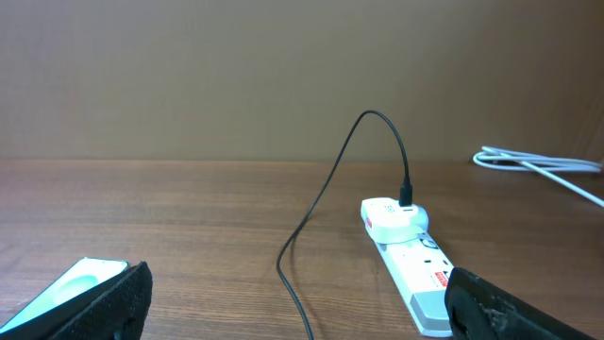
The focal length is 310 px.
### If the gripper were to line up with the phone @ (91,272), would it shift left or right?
Left.

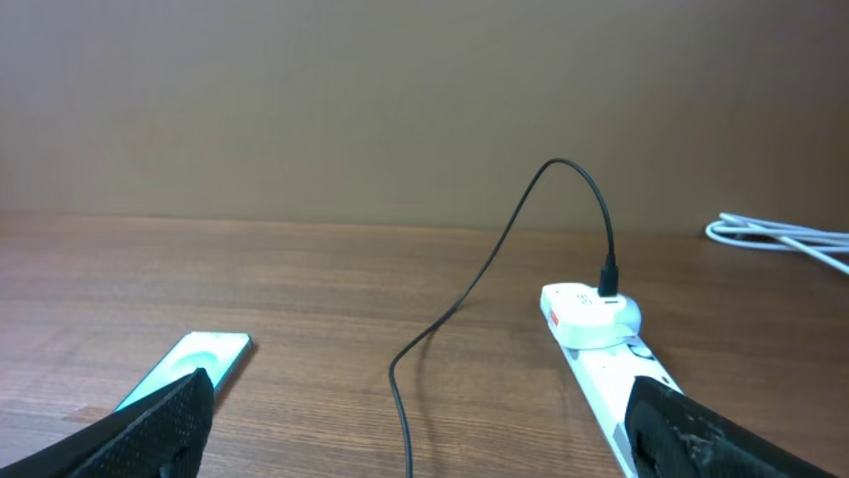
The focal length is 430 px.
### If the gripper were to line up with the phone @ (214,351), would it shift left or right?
Left.

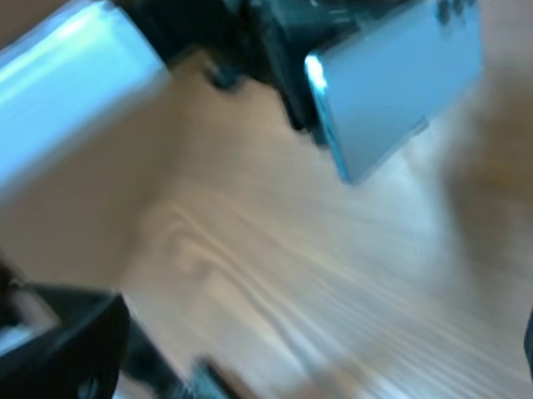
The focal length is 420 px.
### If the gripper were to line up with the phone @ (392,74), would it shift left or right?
Right.

